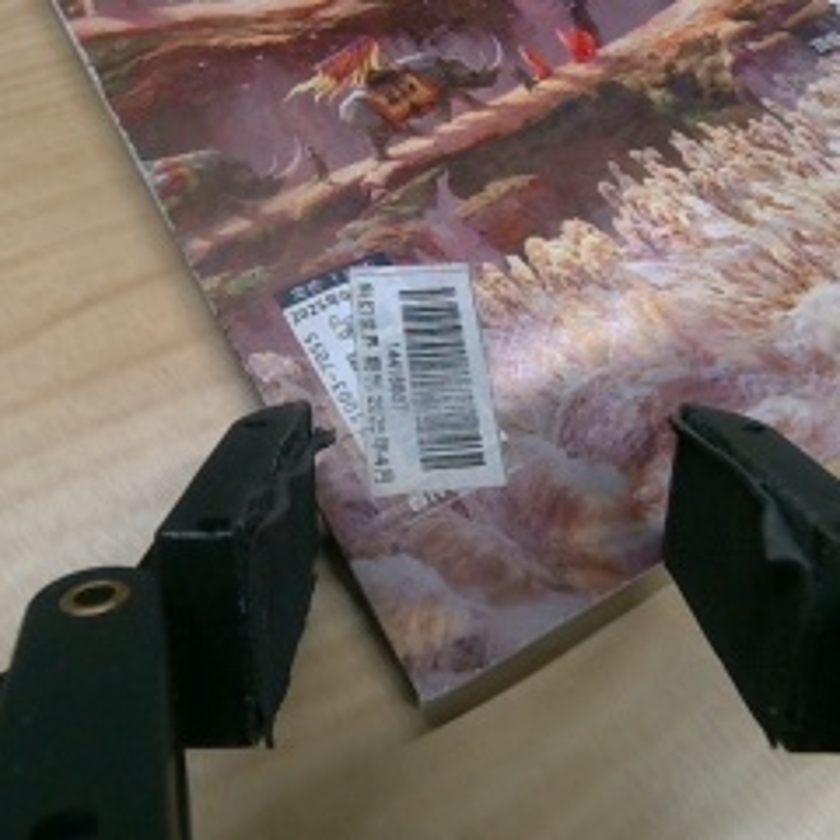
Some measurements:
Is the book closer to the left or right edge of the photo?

right

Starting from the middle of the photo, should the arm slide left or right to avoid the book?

left

